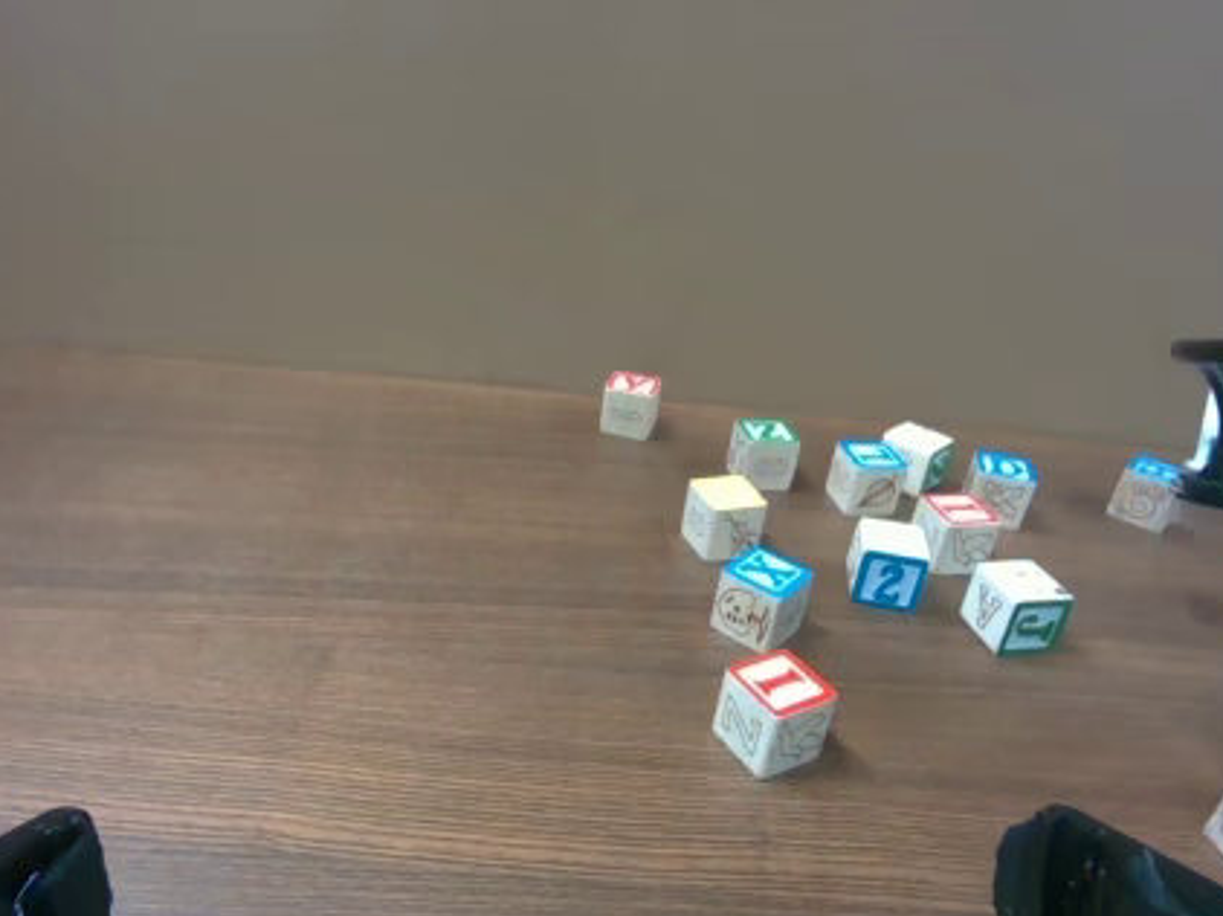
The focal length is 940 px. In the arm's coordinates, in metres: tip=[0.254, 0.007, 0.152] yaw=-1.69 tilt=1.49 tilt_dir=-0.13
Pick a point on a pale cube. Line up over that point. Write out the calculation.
Pale cube: at (778, 700)
Spot straight below the gripper: below the picture
Offset right in the picture: about 0.087 m
Offset up in the picture: about 0.189 m
Picture right, in the arm's axes = (cos(yaw), sin(yaw)) = (cos(-1.69), sin(-1.69)) = (-0.119, -0.993)
Picture up, in the arm's axes = (-sin(yaw), cos(yaw)) = (0.993, -0.119)
Move = offset right * picture right + offset up * picture up = 0.087 * (-0.119, -0.993) + 0.189 * (0.993, -0.119) = (0.177, -0.109) m
Goal = tip + move = (0.254, 0.007) + (0.177, -0.109) = (0.431, -0.102) m
Distance to move = sqrt(0.177^2 + (-0.109)^2) = 0.208 m
Lined up before the move (within 0.02 m)? 0.208 >= 0.02, so no
